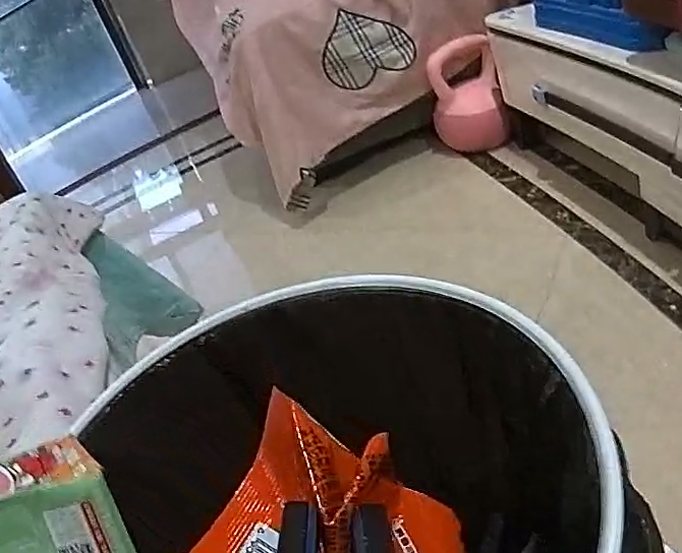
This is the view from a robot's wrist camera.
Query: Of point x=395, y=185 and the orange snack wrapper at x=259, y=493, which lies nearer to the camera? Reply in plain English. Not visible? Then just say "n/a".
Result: Of point x=395, y=185 and the orange snack wrapper at x=259, y=493, the shallower in depth is the orange snack wrapper at x=259, y=493.
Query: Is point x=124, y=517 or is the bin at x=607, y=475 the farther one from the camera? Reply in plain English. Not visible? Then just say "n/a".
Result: Of point x=124, y=517 and the bin at x=607, y=475, the one farther from the camera is point x=124, y=517.
